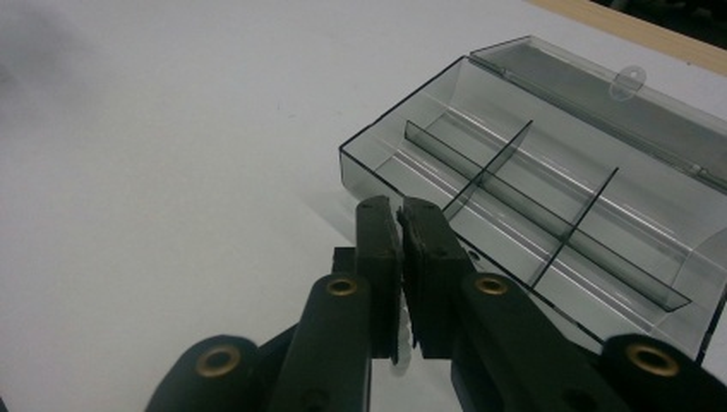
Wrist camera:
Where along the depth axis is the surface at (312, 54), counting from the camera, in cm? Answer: ~32.9 cm
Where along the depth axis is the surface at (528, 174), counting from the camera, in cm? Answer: ~25.4 cm
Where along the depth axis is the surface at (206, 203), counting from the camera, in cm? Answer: ~23.7 cm
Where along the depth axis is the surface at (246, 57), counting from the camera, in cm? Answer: ~32.4 cm
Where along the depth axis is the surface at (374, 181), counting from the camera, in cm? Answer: ~19.9 cm
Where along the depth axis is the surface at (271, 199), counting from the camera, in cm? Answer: ~24.0 cm
